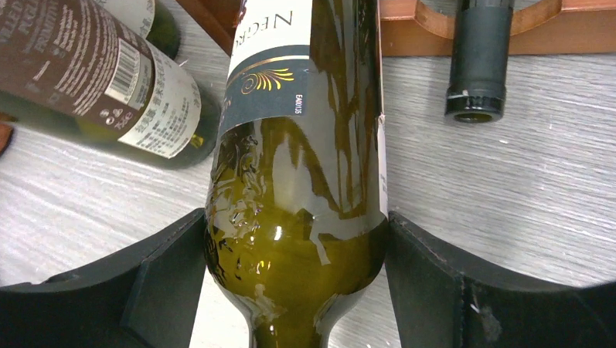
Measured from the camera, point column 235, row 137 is 12.0 cm away.
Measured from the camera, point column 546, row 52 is 20.2 cm away.
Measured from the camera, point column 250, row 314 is 10.5 cm away.
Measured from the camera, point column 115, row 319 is 7.2 cm away.
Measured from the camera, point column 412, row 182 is 21.4 cm away.
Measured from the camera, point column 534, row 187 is 19.5 cm away.
